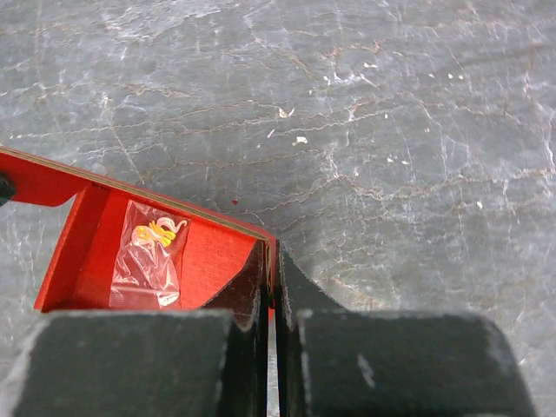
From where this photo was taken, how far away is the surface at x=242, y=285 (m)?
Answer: 0.097
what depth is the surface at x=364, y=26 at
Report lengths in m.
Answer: 0.257
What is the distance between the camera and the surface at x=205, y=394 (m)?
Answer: 0.030
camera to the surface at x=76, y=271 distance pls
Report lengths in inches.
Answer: 7.9
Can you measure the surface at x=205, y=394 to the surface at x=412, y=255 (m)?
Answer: 0.222
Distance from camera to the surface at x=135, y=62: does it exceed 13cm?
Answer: yes
